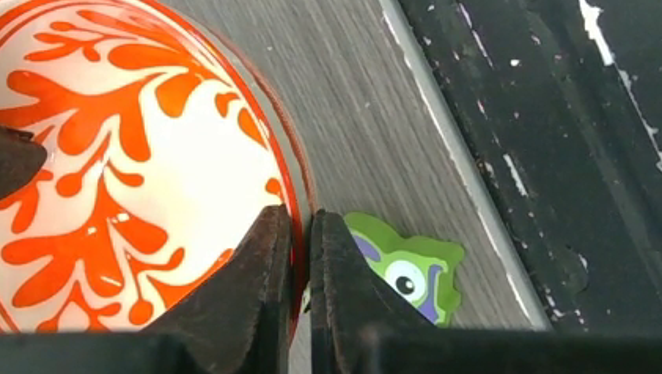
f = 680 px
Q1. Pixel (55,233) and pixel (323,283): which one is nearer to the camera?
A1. pixel (323,283)

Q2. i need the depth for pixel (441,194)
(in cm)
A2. 27.9 cm

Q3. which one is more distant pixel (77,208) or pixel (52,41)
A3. pixel (77,208)

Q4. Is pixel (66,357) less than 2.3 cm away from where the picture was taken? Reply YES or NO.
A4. NO

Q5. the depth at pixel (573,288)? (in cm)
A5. 26.1 cm

